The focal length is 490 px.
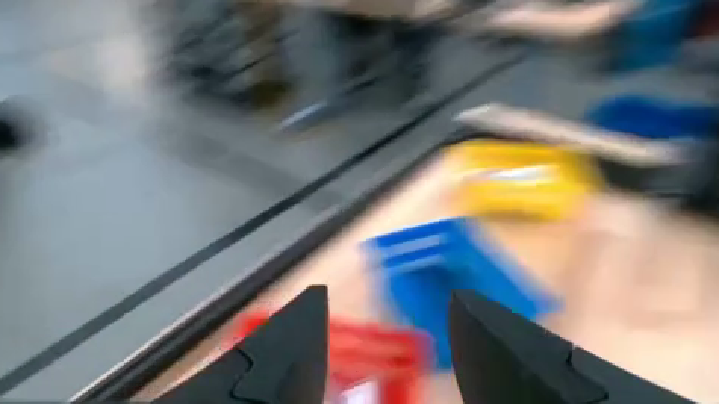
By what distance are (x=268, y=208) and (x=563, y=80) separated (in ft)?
8.236

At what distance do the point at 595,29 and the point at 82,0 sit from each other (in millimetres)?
4141

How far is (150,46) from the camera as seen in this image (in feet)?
13.573

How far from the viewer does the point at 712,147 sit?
0.628 m

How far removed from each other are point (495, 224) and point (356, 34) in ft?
8.792

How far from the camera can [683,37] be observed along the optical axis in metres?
3.657

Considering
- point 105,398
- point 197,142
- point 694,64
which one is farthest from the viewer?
point 694,64

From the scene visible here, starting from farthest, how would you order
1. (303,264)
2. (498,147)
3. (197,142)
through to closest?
(197,142) → (498,147) → (303,264)

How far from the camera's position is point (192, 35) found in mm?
3256

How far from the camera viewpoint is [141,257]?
190.3 centimetres

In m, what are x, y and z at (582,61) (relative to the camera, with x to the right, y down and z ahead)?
(1.732, -1.094, 3.911)

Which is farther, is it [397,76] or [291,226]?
[397,76]

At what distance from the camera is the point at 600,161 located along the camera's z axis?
2.466 ft

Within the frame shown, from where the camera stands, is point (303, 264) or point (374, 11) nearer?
point (303, 264)

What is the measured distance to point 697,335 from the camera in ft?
1.551

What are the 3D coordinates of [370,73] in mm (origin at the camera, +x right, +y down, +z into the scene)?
(66, -838, 3258)

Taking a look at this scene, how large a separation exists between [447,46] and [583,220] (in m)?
3.757

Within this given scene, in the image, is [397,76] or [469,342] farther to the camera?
[397,76]

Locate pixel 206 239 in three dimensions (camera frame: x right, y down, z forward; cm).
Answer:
(-63.5, 15.8, 201.0)

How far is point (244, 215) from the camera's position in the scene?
217.2 centimetres

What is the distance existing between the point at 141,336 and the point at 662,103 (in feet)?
9.256

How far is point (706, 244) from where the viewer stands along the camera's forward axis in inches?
23.63

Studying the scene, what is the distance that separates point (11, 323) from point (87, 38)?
3.311m
